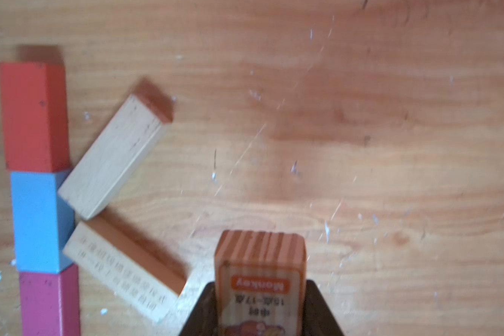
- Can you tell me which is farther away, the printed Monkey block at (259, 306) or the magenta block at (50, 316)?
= magenta block
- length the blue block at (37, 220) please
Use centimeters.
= 6.0
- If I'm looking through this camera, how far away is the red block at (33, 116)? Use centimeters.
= 15.2
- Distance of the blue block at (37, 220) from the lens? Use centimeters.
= 15.8
